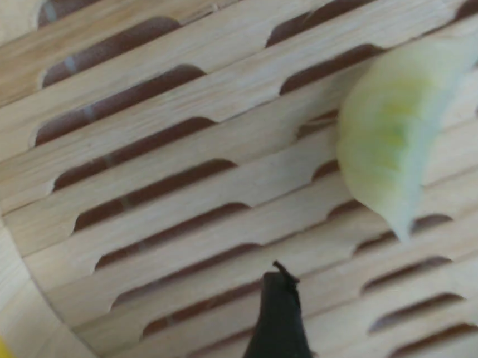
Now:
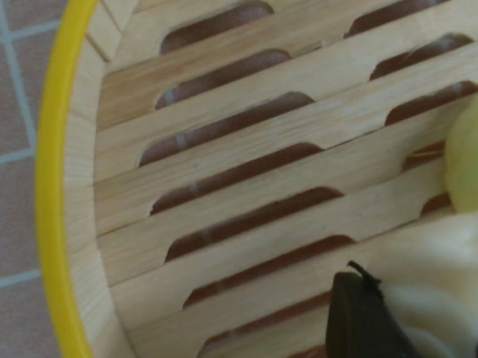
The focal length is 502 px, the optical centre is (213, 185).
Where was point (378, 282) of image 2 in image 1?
on the gripper
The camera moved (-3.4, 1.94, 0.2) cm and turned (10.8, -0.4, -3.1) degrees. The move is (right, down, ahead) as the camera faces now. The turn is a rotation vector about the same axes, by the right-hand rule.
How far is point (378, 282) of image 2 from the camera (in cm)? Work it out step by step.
In image 1: it moves with the camera, so can't triangulate
Depth by eye ≈ 10.9 cm
